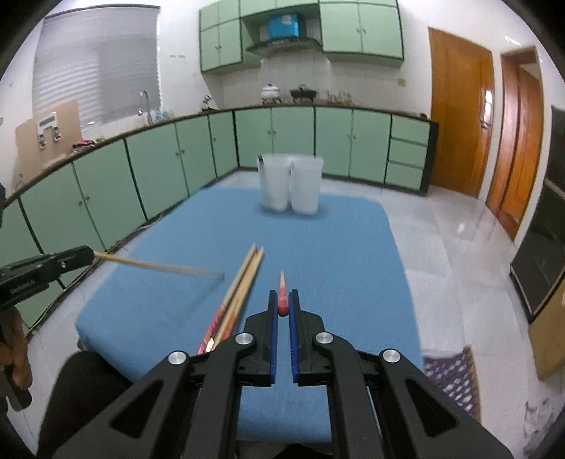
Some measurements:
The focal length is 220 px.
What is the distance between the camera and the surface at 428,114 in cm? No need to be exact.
Approximately 172 cm.
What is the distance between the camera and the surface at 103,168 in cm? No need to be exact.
Approximately 102 cm.
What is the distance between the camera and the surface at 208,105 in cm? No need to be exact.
Approximately 225 cm.
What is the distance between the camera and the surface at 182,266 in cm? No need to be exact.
Approximately 38 cm.
